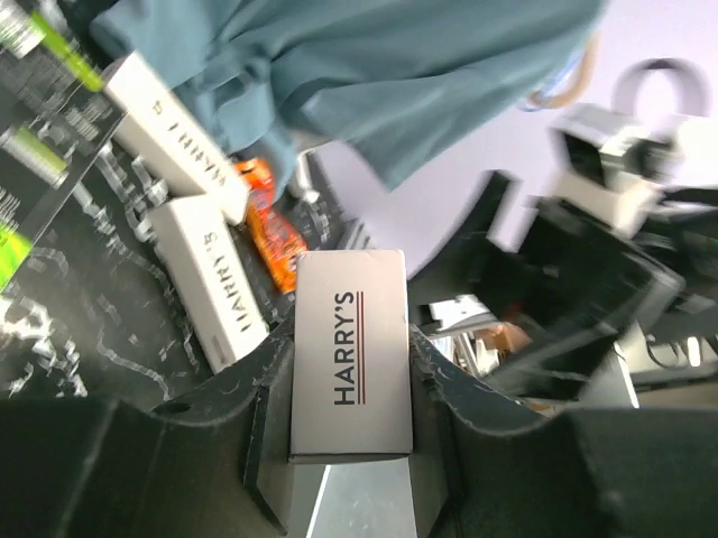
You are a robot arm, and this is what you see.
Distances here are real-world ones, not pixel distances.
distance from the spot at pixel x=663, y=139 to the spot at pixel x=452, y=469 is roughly 259 mm
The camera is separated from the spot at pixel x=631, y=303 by 232 mm.
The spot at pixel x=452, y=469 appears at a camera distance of 72 mm.
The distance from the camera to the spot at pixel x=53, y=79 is 268 mm.
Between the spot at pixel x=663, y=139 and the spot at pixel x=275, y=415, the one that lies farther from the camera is the spot at pixel x=663, y=139.
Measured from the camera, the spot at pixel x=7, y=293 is 263 mm away.
